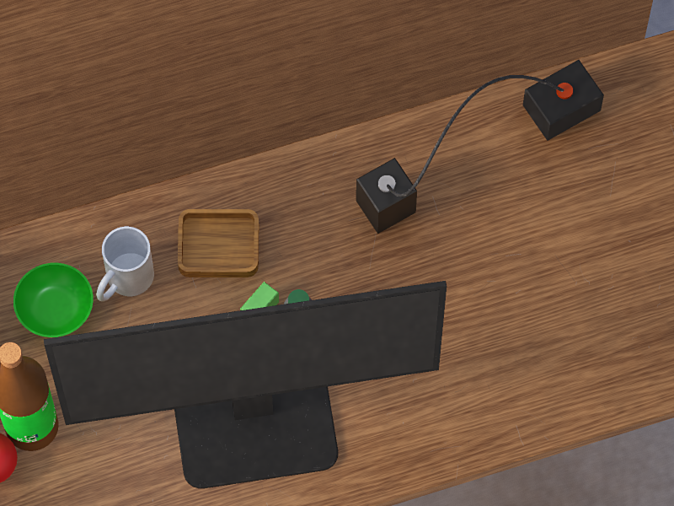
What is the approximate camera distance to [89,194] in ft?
16.272

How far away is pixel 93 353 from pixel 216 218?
537 mm

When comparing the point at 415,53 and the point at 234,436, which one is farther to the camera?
the point at 415,53

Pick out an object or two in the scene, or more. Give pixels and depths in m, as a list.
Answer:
- bottle [25,401]: 3.967 m
- monitor [250,376]: 3.964 m

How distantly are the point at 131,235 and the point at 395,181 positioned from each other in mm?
386

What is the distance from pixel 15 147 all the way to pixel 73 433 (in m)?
0.705

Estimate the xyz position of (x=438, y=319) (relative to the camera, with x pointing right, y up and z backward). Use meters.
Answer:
(0.134, -0.087, -3.873)

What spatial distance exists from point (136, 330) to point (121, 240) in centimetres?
48.2

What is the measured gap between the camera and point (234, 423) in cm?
415.1

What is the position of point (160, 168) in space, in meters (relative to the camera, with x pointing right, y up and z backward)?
(-0.298, 0.143, -4.954)

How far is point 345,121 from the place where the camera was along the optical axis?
5021 millimetres

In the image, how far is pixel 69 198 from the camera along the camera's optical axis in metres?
4.949

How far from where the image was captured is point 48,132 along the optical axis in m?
4.691

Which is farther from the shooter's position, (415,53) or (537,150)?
(415,53)

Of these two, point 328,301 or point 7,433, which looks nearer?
point 328,301

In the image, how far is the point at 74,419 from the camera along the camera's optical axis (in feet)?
13.169

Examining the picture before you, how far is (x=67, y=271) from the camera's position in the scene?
13.859ft

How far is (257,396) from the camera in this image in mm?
4046
